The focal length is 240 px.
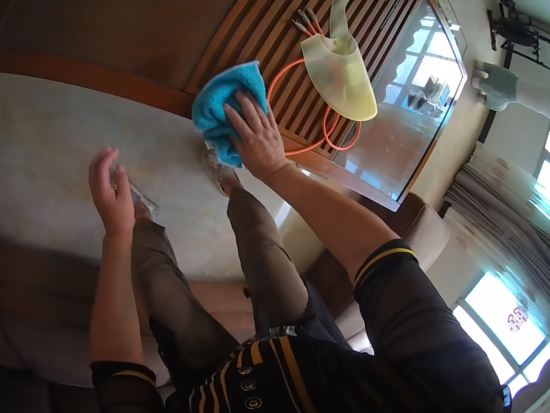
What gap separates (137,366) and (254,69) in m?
0.50

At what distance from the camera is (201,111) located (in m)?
0.34

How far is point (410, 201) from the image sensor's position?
109.5cm

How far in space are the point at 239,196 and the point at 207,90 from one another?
1.627 ft

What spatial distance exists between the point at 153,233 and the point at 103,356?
498mm

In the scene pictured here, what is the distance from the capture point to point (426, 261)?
4.383ft

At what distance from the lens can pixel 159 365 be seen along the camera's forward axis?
38.5cm

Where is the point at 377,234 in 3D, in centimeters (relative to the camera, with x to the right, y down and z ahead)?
(13.0, 3.5, 28.0)

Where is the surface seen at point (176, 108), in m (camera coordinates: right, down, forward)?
(-0.158, -0.159, 0.337)

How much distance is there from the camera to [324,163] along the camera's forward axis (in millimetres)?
554

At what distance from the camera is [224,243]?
3.648 feet

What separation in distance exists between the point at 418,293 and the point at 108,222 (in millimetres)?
425

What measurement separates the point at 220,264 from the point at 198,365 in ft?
2.67

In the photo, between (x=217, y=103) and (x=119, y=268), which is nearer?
(x=119, y=268)

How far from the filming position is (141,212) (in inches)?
29.10

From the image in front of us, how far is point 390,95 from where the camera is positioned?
10.002ft

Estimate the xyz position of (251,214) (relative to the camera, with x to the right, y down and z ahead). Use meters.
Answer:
(-0.063, 0.021, 0.638)

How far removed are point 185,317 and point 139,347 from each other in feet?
0.58

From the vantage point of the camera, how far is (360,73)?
424 millimetres
